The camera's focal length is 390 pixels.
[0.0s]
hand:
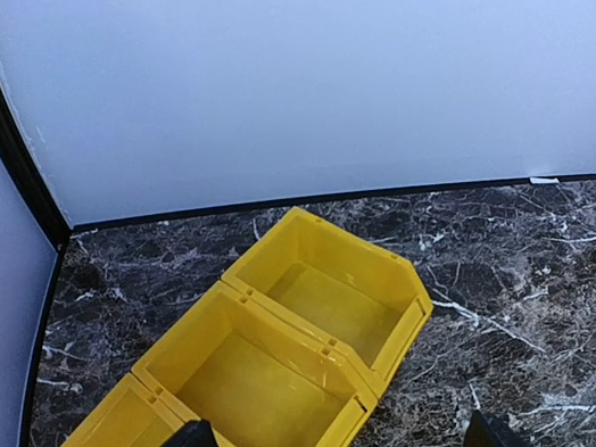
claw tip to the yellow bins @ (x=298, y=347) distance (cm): 23.6
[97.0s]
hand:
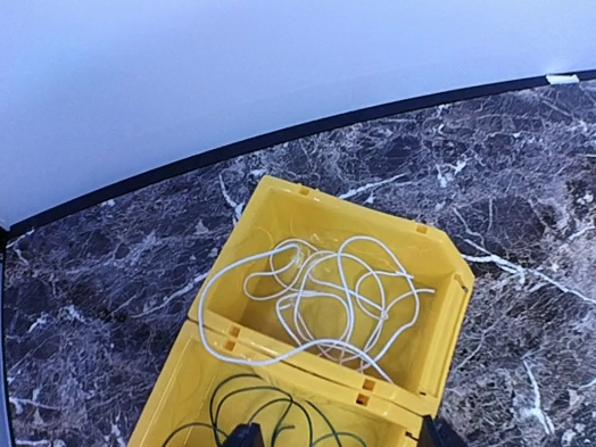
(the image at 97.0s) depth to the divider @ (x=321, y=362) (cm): 22.6
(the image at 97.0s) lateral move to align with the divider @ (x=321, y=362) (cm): 1.0 left
